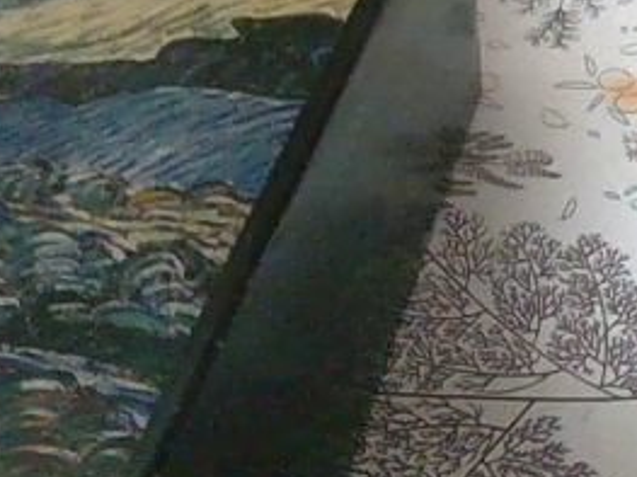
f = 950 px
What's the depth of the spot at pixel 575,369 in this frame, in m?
0.206 metres
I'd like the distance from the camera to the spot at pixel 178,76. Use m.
0.158 metres
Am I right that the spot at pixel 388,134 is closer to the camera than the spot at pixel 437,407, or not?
yep
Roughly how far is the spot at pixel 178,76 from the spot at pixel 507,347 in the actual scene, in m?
0.100 metres
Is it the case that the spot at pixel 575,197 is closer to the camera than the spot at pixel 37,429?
nope
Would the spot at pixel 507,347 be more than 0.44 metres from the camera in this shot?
nope
